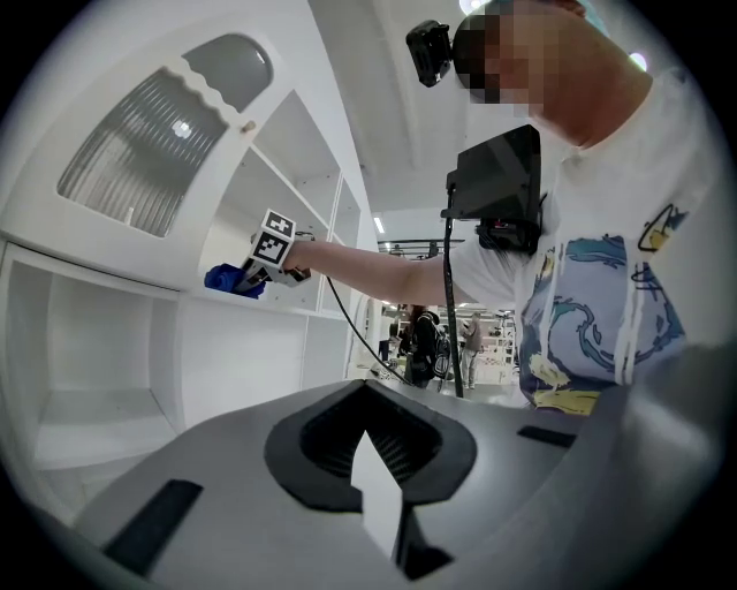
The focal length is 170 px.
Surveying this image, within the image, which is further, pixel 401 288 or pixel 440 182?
pixel 440 182

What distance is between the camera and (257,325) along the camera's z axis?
591 millimetres

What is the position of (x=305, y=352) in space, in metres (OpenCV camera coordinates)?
(-0.314, 0.295, 0.855)

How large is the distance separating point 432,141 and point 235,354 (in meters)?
5.097

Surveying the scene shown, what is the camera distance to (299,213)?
51.6cm

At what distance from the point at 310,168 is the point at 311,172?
0.019m

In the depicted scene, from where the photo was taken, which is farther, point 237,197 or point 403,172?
point 403,172

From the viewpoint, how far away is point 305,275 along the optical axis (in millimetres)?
399

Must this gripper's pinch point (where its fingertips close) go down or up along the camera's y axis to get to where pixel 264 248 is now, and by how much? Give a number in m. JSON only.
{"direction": "up", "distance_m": 0.140}

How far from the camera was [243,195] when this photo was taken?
1.362ft

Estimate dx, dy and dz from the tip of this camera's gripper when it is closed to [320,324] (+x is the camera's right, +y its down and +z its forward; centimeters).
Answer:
(-24.1, 9.5, 75.8)

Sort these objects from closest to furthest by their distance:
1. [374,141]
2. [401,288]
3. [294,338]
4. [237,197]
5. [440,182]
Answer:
[401,288] → [237,197] → [294,338] → [374,141] → [440,182]

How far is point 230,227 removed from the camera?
1.531ft

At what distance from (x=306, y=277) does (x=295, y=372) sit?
0.620 meters

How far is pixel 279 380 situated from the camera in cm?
68.5

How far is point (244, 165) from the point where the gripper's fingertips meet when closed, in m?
0.506

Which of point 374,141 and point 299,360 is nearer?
point 299,360

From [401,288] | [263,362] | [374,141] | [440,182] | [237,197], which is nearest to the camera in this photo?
[401,288]

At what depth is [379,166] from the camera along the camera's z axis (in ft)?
13.927

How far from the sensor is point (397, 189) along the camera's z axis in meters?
4.722

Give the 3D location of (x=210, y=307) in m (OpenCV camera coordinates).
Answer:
(-0.464, 0.035, 0.415)

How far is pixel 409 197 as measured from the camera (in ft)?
15.736

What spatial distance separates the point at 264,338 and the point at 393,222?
573.7 centimetres

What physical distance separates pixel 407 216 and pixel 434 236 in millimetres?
1146

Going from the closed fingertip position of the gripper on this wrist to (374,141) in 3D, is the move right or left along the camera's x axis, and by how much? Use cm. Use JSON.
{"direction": "right", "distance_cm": 20.9}

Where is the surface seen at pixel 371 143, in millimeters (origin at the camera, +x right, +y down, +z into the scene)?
(133, -3844, 3568)

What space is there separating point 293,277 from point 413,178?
5.435 m
